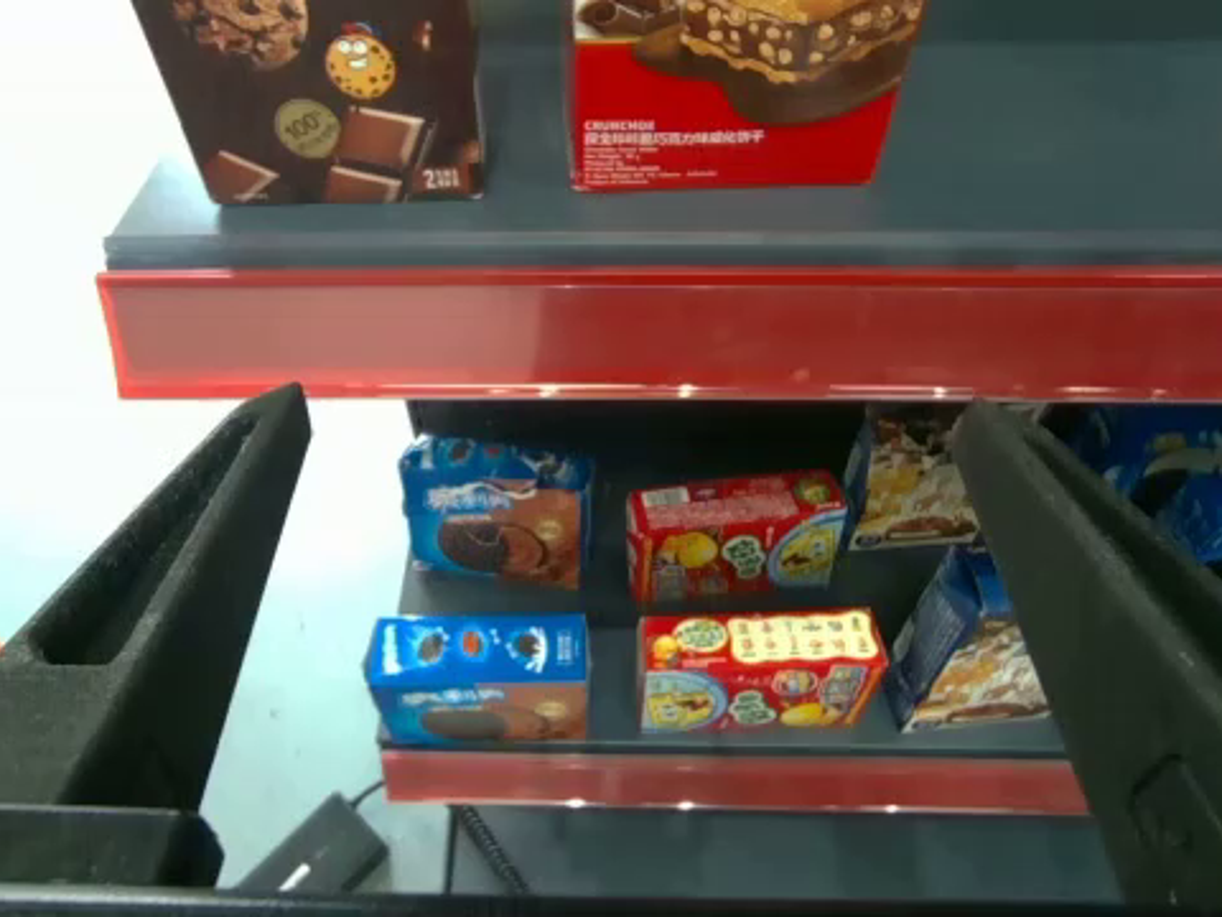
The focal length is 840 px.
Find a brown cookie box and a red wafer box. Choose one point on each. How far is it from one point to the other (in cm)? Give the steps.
Brown cookie box: pixel (319, 85), depth ~ 23.0 cm
Red wafer box: pixel (731, 90), depth ~ 23.7 cm
Offset across the image ~ 11.6 cm
Depth offset = 23.7 - 23.0 = 0.7 cm
Distance = sqrt(offset across the image**2 + depth offset**2) = sqrt(11.6**2 + 0.7**2) = 11.6 cm
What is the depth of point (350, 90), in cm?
23.2
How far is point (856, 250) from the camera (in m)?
0.244
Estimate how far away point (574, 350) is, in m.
0.250
